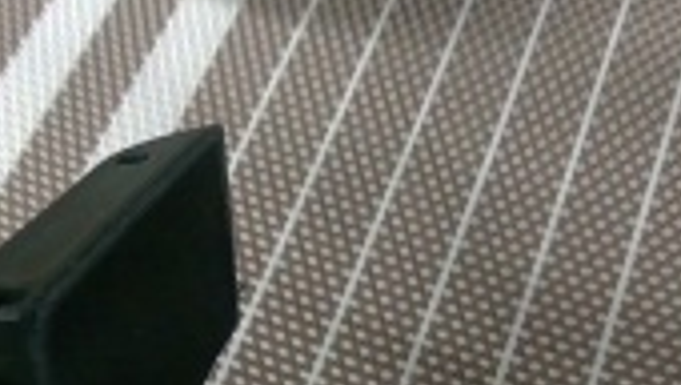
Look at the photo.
Give a pixel on the striped grey woven placemat, and its distance along the optical axis in inches.
x=510, y=214, 5.2 in
Camera-to-spot at pixel x=418, y=46 range?
Estimated at 5.7 in.
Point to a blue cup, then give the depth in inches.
I can't find the blue cup in this picture.
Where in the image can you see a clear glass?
This photo doesn't show any clear glass.
